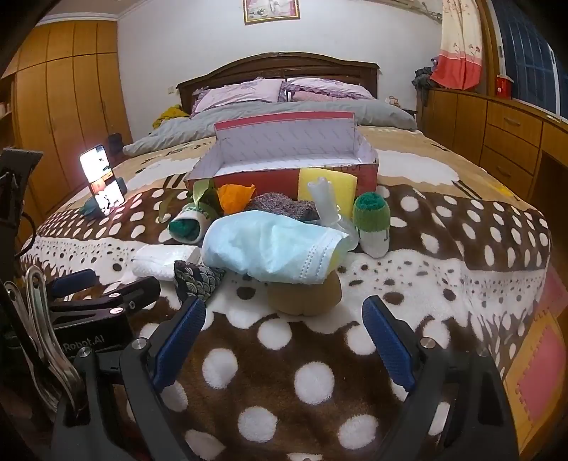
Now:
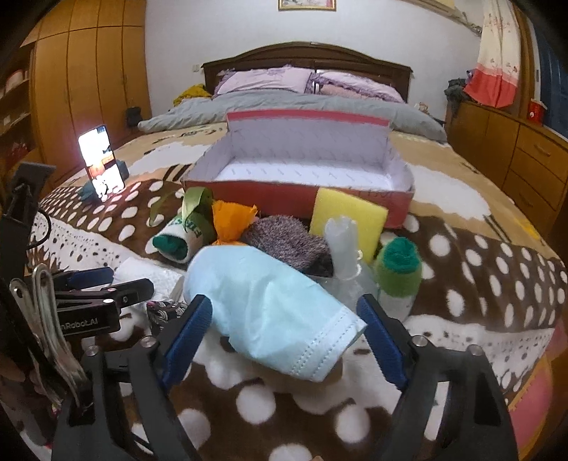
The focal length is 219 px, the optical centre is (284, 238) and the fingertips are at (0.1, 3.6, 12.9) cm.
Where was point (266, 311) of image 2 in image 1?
[275, 242]
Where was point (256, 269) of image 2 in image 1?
[262, 218]
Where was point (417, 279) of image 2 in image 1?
[387, 215]
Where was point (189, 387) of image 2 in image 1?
[213, 332]
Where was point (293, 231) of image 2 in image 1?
[284, 201]
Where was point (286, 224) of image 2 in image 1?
[278, 198]
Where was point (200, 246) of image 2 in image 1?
[210, 222]
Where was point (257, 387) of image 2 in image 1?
[274, 320]
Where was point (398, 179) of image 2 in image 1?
[367, 159]
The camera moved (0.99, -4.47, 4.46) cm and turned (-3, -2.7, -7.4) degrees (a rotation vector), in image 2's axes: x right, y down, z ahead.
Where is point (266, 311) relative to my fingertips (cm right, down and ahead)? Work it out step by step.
In image 1: (275, 242)
Lens distortion: small
Corrected for the turn = (275, 242) rotated by (3, 2.7, 7.4) degrees = (286, 230)
Parallax in y = 230 - 311 = -81 px
Pixels from centre = 230 - 238 = -8 px
Depth = (focal length * move down - pixels from centre * move ahead) / parallax = (219 * (-4.47) - (-8) * 4.46) / (-81) = (-978.93 - (-35.68)) / (-81) = -943.25 / (-81) = 11.6 cm
Right of the camera ≈ -1.0 cm
Down from the camera ≈ 4.1 cm
Offset = (right, down, depth) - fingertips = (-1.0, 4.1, 11.6) - (0.1, 3.6, 12.9) = (-1.1, 0.5, -1.3) cm
Between the fingers? yes
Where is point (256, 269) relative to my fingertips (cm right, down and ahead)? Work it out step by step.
In image 1: (262, 218)
Lens distortion: small
Corrected for the turn = (262, 218) rotated by (3, 2.7, 7.4) degrees = (276, 204)
Parallax in y = 204 - 269 = -65 px
Pixels from centre = 204 - 238 = -34 px
Depth = (focal length * move down - pixels from centre * move ahead) / parallax = (219 * (-4.47) - (-34) * 4.46) / (-65) = (-978.93 - (-151.64)) / (-65) = -827.29 / (-65) = 12.7 cm
Right of the camera = (x - centre x) * depth / focal length = (256 - 284) * 12.7 / 219 = -1.6 cm
Down from the camera = (y - centre y) * depth / focal length = (269 - 238) * 12.7 / 219 = 1.8 cm
Offset = (right, down, depth) - fingertips = (-1.6, 1.8, 12.7) - (0.1, 3.6, 12.9) = (-1.7, -1.8, -0.2) cm
Between the fingers? no
